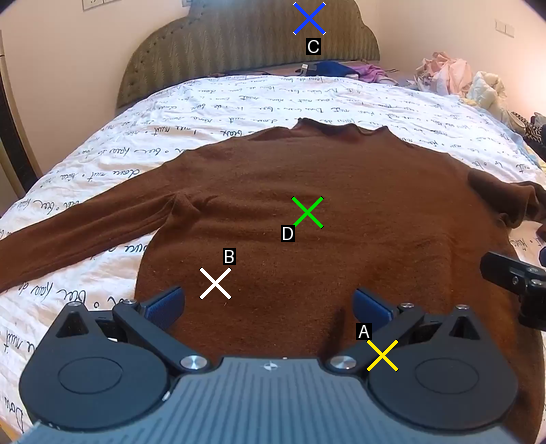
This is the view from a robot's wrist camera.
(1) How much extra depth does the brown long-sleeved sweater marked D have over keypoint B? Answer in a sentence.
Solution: From the camera, the brown long-sleeved sweater marked D is more distant than keypoint B by 62 millimetres.
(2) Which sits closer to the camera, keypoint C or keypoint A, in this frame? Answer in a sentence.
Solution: Between keypoint C and keypoint A, the one closer to the camera is keypoint A.
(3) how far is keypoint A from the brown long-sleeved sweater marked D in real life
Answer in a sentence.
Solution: The Euclidean distance from the brown long-sleeved sweater marked D to keypoint A measures 193 millimetres.
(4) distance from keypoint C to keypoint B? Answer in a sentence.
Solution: The direct distance between keypoint C and keypoint B works out to 1662 millimetres.
